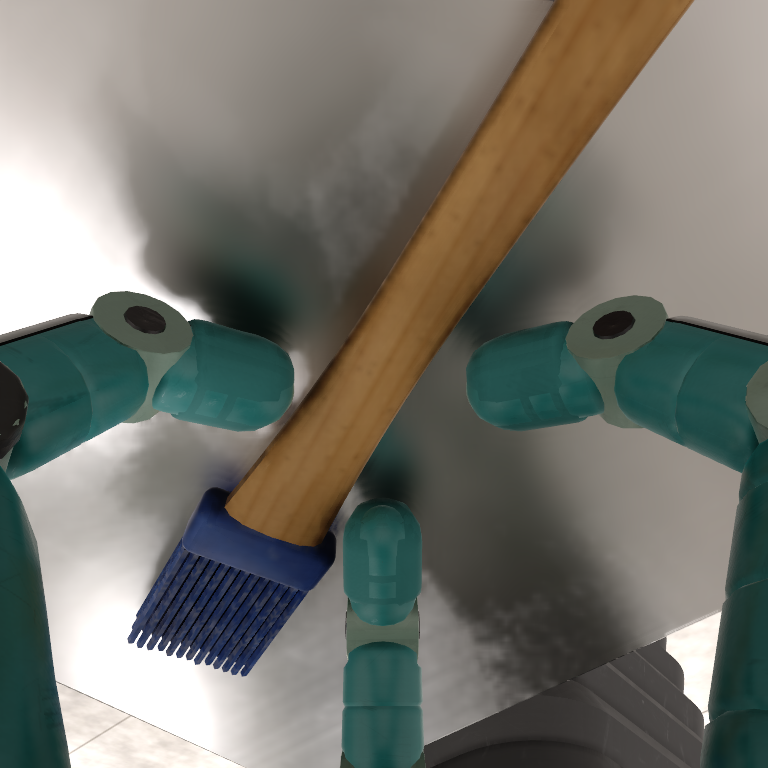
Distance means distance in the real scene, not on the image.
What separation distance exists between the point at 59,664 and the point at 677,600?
18.9 centimetres

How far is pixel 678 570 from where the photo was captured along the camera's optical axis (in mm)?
167

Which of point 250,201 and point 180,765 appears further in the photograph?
point 180,765

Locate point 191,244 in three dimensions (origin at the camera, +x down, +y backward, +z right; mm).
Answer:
(-26, -114, -36)

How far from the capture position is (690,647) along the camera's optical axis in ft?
5.50

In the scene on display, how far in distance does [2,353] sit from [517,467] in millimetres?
109

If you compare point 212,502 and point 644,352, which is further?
point 212,502

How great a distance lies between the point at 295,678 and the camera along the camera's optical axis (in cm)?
19.5

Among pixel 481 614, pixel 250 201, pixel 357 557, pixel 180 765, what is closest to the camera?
pixel 250 201

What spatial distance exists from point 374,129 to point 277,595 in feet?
0.37

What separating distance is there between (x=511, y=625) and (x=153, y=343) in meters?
0.14

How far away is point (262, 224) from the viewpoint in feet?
0.37

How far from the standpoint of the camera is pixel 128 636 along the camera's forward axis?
165 millimetres

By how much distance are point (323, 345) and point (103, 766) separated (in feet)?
8.09

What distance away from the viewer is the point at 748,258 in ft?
0.38

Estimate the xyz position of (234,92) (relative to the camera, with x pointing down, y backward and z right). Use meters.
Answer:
(-0.048, -0.099, -0.025)

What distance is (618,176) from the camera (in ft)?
0.35

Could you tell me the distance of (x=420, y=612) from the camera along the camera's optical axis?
0.18 meters

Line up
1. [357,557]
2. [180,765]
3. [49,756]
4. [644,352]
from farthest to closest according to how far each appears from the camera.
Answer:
[180,765] > [357,557] > [644,352] > [49,756]

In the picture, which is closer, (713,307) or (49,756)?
(49,756)

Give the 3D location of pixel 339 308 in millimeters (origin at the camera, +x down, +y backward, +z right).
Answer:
(-15, -121, -9)

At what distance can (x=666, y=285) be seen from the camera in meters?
0.12

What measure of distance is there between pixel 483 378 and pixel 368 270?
1.22 inches
